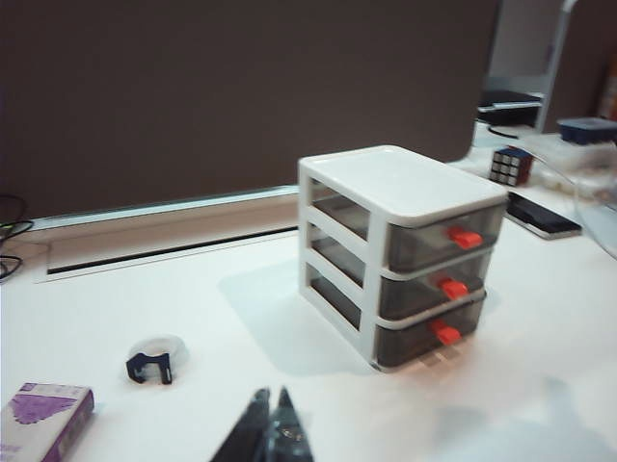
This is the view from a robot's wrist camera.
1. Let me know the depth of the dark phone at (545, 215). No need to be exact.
70 centimetres
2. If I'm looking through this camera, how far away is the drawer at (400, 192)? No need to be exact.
37 centimetres
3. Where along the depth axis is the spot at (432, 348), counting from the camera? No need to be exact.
42 centimetres
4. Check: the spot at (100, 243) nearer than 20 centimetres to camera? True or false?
false
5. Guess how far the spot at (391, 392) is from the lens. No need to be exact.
38 centimetres
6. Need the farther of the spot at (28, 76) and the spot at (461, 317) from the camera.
the spot at (28, 76)
